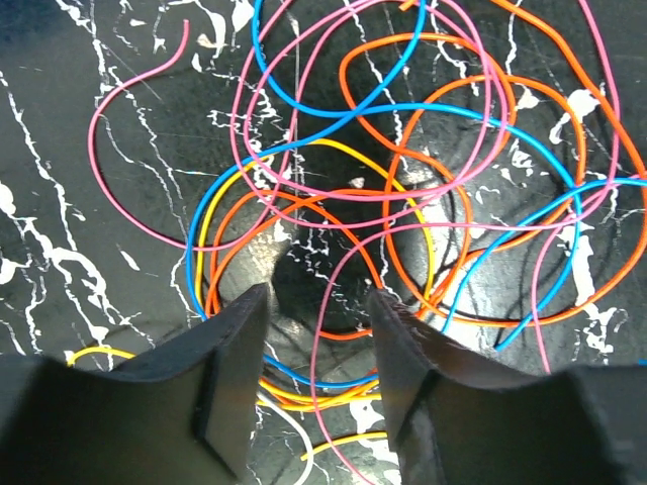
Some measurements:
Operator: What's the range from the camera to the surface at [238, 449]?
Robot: 0.098 m.
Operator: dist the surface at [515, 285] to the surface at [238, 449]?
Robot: 0.117 m.
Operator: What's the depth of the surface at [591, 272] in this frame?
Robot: 0.150 m.
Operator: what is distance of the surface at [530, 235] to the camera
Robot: 0.146 m.
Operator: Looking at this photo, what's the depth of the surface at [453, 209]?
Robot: 0.149 m.
